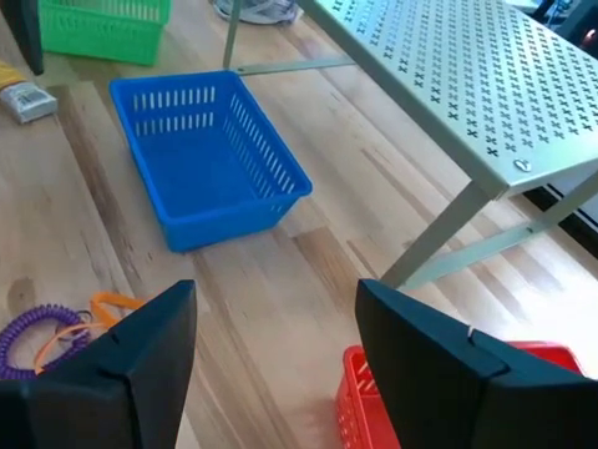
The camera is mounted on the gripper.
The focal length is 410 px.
1. To push the green basket near (97, 29) off the nearer of the photo's left and right edges, which side of it do I poke, right or left?
Right
2. If this image were rotated 180 degrees, which side of the gripper would the purple coil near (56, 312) be on, right or left?
Right
